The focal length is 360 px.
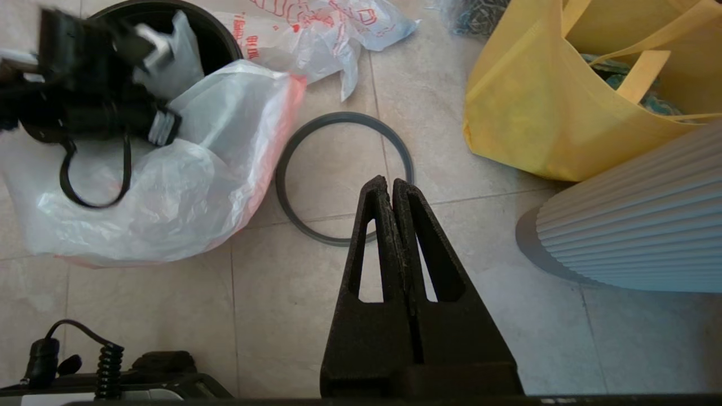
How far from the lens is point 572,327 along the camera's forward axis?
2.038ft

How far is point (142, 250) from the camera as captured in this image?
399mm

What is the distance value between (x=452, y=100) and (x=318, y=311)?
474 millimetres

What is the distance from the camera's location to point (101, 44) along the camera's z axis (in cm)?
34.9

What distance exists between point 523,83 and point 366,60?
32.7cm

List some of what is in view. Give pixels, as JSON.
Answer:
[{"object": "grey hoop", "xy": [285, 162]}]

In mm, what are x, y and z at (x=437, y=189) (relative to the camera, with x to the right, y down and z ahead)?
(142, -30, 676)

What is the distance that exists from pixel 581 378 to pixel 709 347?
234 millimetres

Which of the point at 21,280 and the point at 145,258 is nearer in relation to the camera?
the point at 145,258

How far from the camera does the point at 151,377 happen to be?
1.313 ft

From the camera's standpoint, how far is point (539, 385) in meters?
0.602

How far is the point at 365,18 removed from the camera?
668mm

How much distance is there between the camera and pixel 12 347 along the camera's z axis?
2.084 feet

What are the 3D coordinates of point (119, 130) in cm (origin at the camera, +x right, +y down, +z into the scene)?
(-26.4, -8.2, 38.8)

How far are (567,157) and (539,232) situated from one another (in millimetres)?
123

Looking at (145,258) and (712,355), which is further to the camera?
(712,355)

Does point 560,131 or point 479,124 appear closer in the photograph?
point 560,131

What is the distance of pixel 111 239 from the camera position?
15.38 inches
